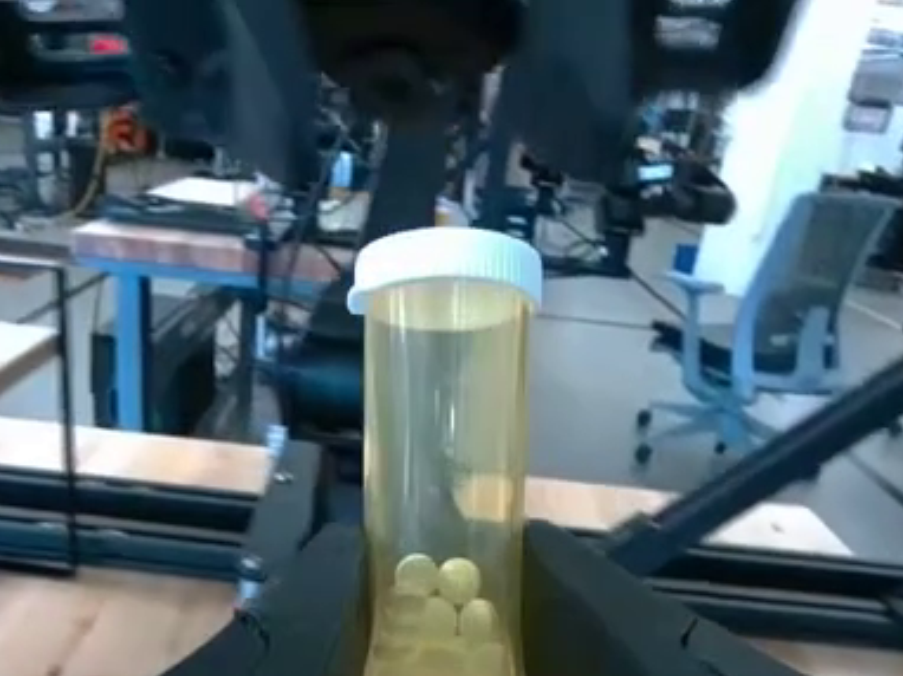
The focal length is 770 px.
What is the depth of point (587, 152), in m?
0.166
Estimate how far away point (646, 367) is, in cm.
365.7
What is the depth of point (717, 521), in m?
0.418
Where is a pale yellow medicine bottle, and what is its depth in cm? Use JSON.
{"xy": [447, 443], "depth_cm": 10.3}
